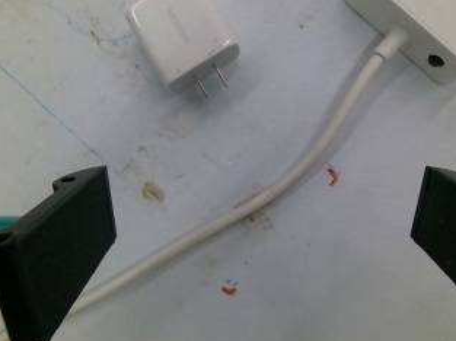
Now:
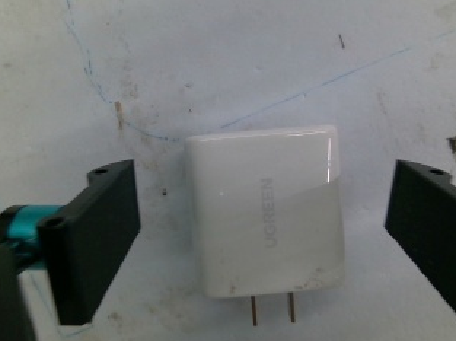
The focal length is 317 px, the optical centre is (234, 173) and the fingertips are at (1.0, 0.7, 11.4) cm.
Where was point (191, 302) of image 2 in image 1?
[179, 119]
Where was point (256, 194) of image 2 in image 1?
[167, 18]
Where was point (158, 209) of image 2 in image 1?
[137, 76]
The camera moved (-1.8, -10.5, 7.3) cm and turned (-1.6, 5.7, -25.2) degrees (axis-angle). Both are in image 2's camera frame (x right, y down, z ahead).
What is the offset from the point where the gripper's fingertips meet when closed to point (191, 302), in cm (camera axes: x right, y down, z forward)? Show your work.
Match in image 1: (179, 119)
Lens distortion: small
Corrected for the turn = (179, 119) rotated by (1.6, -5.7, 25.2) degrees = (178, 83)
Disparity in y = 83 - 302 = -219 px
Pixels from centre = 83 - 173 = -90 px
Depth = (focal length * move down - pixels from centre * move ahead) / disparity = (317 * (-10.5) - (-90) * 7.3) / (-219) = (-3328.5 - (-657)) / (-219) = -2671.5 / (-219) = 12.2 cm
Right of the camera = (x - centre x) * depth / focal length = (191 - 234) * 12.2 / 317 = -1.7 cm
Down from the camera = (y - centre y) * depth / focal length = (302 - 173) * 12.2 / 317 = 5.0 cm
From the fingertips = (right, down, depth) - fingertips = (-1.7, 5.0, 12.2) - (1.0, 0.7, 11.4) = (-2.7, 4.3, 0.8) cm
Is that point where the fingertips would close? no
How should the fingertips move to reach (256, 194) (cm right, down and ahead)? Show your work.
Match in image 1: (167, 18)
Lens distortion: small
Corrected for the turn = (167, 18) rotated by (1.6, -5.7, 25.2) degrees = (211, -17)
Disparity in y = -17 - 194 = -211 px
Pixels from centre = -17 - 173 = -190 px
Depth = (focal length * move down - pixels from centre * move ahead) / disparity = (317 * (-10.5) - (-190) * 7.3) / (-211) = (-3328.5 - (-1387)) / (-211) = -1941.5 / (-211) = 9.2 cm
Right of the camera = (x - centre x) * depth / focal length = (256 - 234) * 9.2 / 317 = 0.6 cm
Down from the camera = (y - centre y) * depth / focal length = (194 - 173) * 9.2 / 317 = 0.6 cm
From the fingertips = (right, down, depth) - fingertips = (0.6, 0.6, 9.2) - (1.0, 0.7, 11.4) = (-0.4, -0.1, -2.2) cm
Is that point where the fingertips would close? yes
